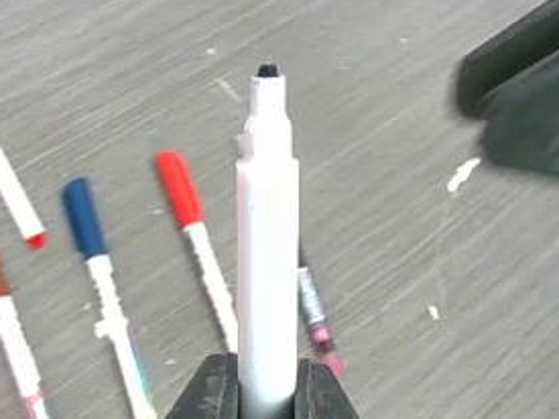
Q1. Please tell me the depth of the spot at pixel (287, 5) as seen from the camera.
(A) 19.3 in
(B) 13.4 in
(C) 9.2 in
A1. (A) 19.3 in

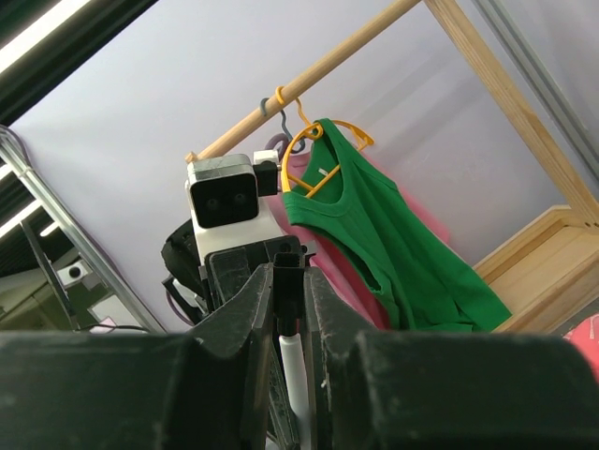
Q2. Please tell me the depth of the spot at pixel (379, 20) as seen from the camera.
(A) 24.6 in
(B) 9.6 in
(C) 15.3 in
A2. (A) 24.6 in

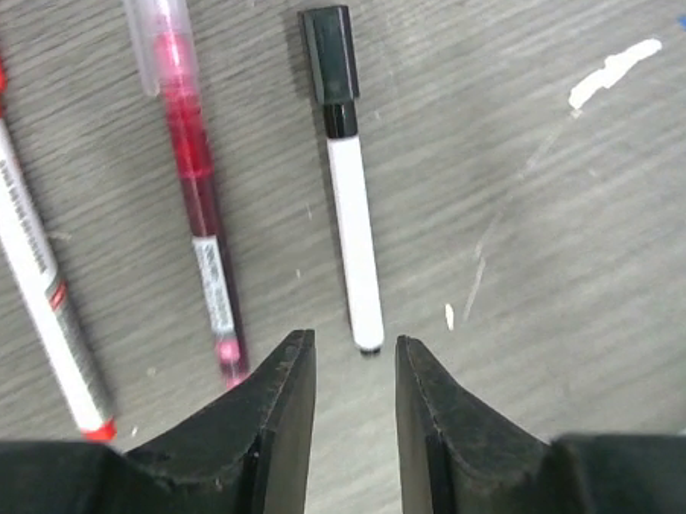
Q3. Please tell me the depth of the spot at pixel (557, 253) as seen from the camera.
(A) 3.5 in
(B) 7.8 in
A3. (B) 7.8 in

